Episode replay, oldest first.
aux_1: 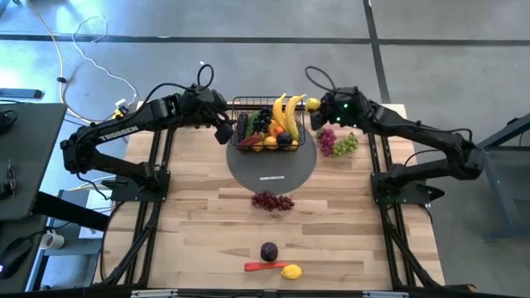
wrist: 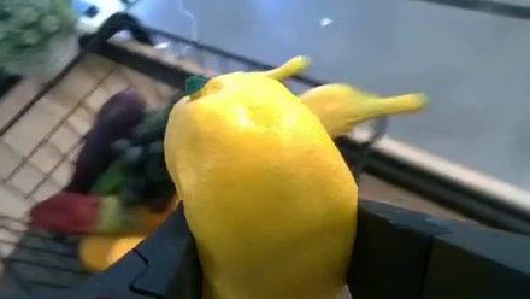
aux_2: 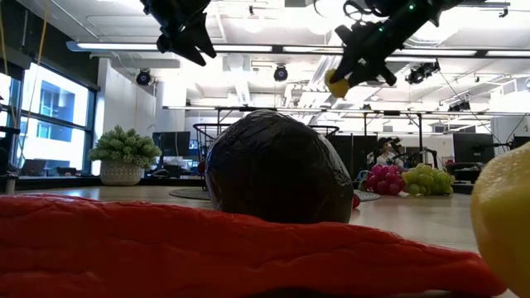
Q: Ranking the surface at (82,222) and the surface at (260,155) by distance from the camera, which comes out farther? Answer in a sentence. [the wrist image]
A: From the camera's viewpoint, the farther of the surface at (82,222) and the surface at (260,155) is the surface at (82,222).
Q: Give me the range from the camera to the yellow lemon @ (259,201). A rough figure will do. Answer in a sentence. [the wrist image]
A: The camera is separated from the yellow lemon @ (259,201) by 0.08 meters.
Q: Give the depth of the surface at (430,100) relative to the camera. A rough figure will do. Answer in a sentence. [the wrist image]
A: From the lens, the surface at (430,100) is about 1.44 meters away.
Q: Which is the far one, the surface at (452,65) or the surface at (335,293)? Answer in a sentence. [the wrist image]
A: As for the surface at (452,65) and the surface at (335,293), the farther away is the surface at (452,65).
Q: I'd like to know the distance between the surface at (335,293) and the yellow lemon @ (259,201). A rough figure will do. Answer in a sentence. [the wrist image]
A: distance from the surface at (335,293) to the yellow lemon @ (259,201) is roughly 0.03 meters
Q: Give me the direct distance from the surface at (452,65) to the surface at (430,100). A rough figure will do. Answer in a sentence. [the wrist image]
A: distance from the surface at (452,65) to the surface at (430,100) is roughly 0.19 meters
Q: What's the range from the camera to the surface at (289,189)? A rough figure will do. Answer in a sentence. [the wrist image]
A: From where the picture was taken, the surface at (289,189) is about 0.08 meters away.
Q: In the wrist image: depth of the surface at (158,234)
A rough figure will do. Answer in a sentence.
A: The surface at (158,234) is at a depth of 0.08 meters.
